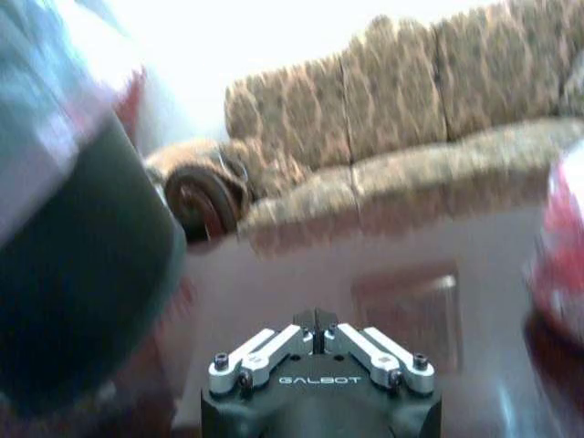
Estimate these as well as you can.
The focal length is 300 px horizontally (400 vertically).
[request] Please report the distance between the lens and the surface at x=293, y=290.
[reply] 22.8 inches
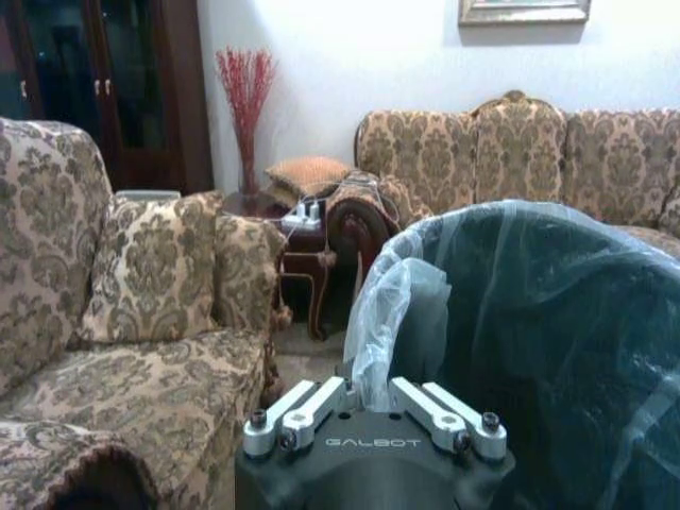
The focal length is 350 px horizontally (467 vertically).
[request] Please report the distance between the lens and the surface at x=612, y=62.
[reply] 91.0 inches
